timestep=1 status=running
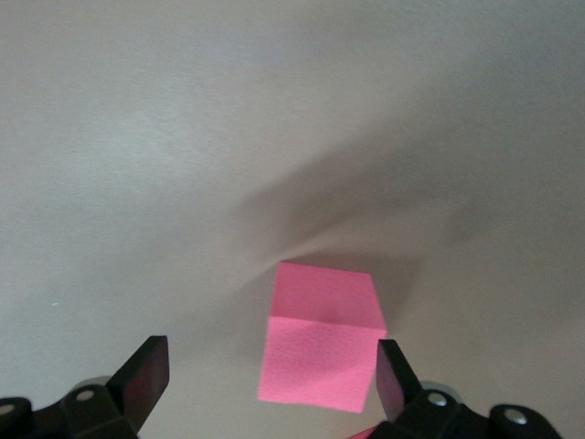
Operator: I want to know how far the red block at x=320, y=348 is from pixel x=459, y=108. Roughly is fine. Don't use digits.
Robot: one hundred fifty-one millimetres
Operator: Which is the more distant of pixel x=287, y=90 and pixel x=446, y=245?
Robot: pixel x=446, y=245
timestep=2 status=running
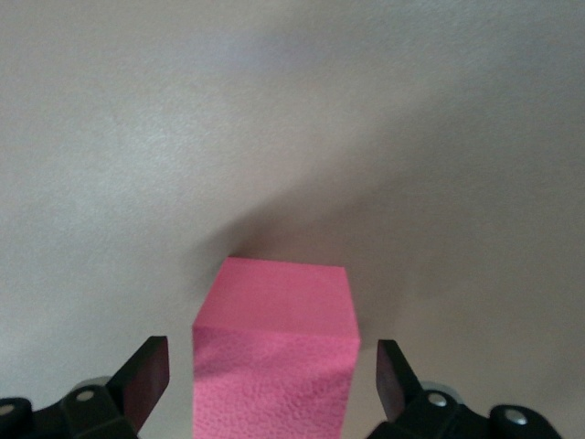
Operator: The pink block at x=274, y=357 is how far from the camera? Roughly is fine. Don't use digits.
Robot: one hundred thirty millimetres
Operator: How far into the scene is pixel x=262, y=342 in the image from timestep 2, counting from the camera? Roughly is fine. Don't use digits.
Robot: one hundred twenty-eight millimetres
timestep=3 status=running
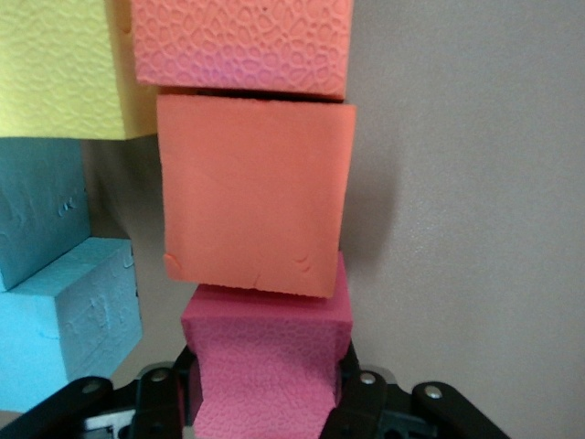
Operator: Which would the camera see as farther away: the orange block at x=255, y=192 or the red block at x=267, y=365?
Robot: the red block
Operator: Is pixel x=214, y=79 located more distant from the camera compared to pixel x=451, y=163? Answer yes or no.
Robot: no
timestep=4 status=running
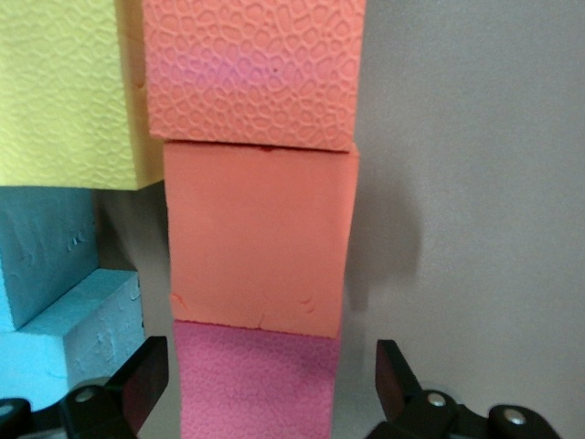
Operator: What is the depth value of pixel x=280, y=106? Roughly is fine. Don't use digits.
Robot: ninety-five millimetres
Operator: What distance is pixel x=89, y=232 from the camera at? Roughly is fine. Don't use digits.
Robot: one hundred seventy-eight millimetres
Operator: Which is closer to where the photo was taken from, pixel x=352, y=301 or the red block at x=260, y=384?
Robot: the red block at x=260, y=384
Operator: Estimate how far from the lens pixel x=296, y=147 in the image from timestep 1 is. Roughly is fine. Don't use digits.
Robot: two hundred six millimetres
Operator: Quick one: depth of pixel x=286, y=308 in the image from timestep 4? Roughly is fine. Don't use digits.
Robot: one hundred fifteen millimetres
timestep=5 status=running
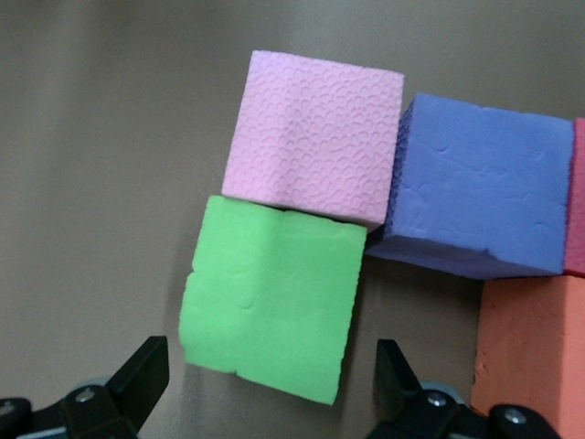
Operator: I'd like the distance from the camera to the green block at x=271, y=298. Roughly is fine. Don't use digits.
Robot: one hundred twenty-three millimetres
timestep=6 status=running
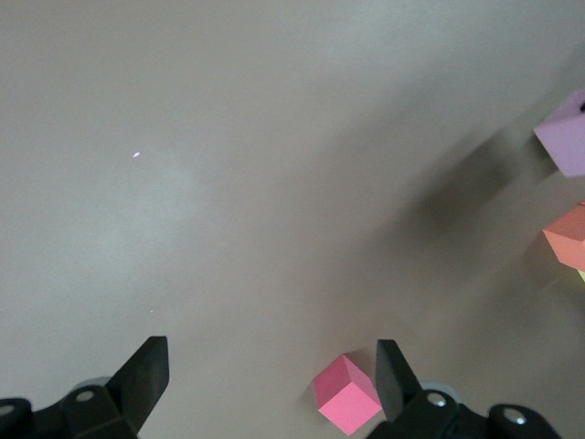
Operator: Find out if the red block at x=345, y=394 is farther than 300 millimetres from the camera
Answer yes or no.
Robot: yes
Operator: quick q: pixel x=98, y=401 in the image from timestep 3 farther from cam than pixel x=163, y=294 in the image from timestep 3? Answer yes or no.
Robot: no
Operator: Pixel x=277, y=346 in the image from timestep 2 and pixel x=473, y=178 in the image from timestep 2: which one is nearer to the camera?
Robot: pixel x=277, y=346 in the image from timestep 2
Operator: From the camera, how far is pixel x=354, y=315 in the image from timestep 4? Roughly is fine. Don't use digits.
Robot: one hundred seventy-seven millimetres
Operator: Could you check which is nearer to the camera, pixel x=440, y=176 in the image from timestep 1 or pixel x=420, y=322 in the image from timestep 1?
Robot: pixel x=440, y=176 in the image from timestep 1
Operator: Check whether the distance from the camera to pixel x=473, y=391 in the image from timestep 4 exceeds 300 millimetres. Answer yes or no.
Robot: no
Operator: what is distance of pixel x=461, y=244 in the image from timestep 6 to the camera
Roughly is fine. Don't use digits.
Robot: four hundred seventy-six millimetres
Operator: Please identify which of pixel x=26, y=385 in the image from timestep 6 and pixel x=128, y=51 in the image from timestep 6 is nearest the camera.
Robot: pixel x=128, y=51 in the image from timestep 6
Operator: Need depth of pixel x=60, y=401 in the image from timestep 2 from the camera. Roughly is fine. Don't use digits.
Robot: one hundred two millimetres
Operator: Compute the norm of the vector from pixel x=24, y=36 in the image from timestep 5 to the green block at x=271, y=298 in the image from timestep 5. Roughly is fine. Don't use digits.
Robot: two hundred twenty-four millimetres
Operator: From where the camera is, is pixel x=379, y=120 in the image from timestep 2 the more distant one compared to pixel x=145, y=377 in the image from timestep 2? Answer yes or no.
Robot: yes
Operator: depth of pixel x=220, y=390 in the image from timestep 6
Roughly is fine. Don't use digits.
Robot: five hundred one millimetres
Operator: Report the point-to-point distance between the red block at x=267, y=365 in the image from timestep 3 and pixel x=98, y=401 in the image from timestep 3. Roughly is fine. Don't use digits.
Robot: fifty-four millimetres
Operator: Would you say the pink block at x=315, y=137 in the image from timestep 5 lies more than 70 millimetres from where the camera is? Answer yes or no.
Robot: yes
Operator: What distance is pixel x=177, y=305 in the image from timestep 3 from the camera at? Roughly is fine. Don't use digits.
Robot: one hundred ninety-five millimetres
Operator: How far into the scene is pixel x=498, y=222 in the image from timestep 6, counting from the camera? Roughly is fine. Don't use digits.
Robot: four hundred seventy-three millimetres
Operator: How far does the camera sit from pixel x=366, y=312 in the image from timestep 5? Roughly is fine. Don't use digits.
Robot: one hundred seventy-eight millimetres
